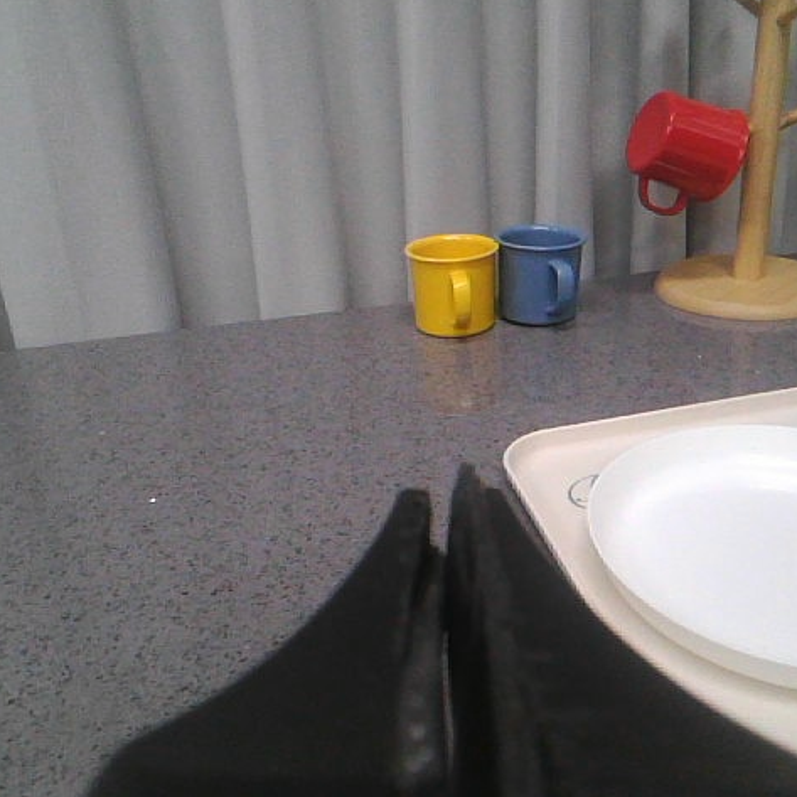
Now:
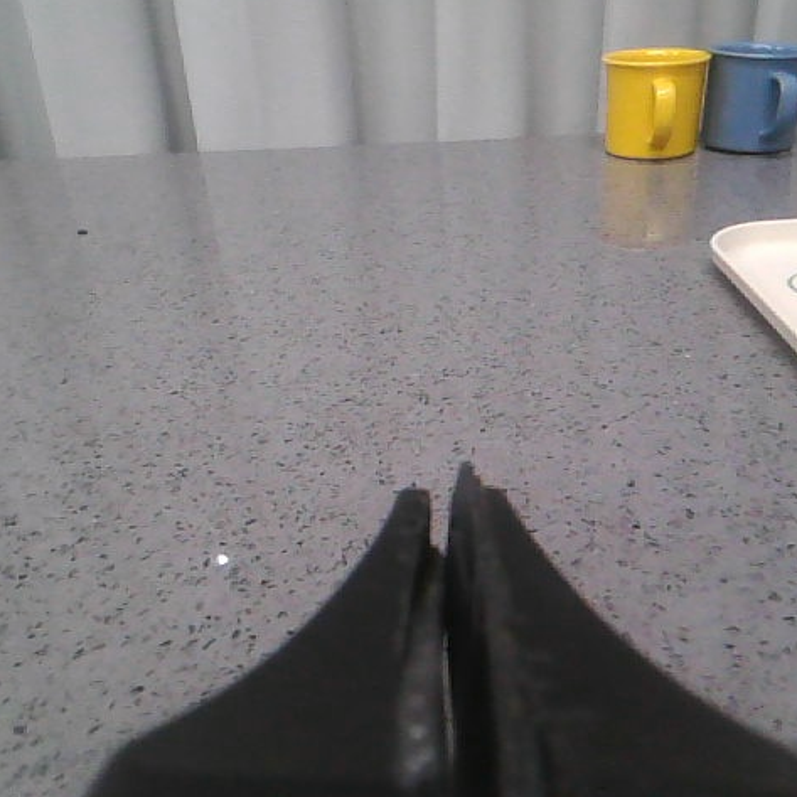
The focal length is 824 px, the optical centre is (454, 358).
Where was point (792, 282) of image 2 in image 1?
[571, 493]
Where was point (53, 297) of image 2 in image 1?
out of view
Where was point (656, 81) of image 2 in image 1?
[452, 274]
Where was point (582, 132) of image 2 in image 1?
[397, 301]
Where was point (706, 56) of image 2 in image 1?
[494, 246]
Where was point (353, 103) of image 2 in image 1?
[173, 292]
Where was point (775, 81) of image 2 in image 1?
[553, 268]
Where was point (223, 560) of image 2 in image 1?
out of view
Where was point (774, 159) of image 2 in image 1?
[560, 331]
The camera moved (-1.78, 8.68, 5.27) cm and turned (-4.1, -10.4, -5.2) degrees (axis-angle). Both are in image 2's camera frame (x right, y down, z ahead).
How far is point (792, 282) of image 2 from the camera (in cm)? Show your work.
Same point in image 1: (571, 493)
Lens distortion: small
Without the rotation = (571, 493) rotated by (4.1, 10.4, 5.2) degrees = (717, 455)
Shift in y = 455 − 282 = 173 px
Pixels from centre = 455 − 358 = 97 px
Depth = (focal length × move down − pixels from centre × move ahead) ÷ shift = (824 × 8.68 − 97 × 5.27) ÷ 173 = (7152.32 − 511.19) ÷ 173 = 6641.13 ÷ 173 = 38.4 cm
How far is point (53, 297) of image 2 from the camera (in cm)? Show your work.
Same point in image 1: out of view, so can't triangulate
Depth by eye ≈ 41.0 cm
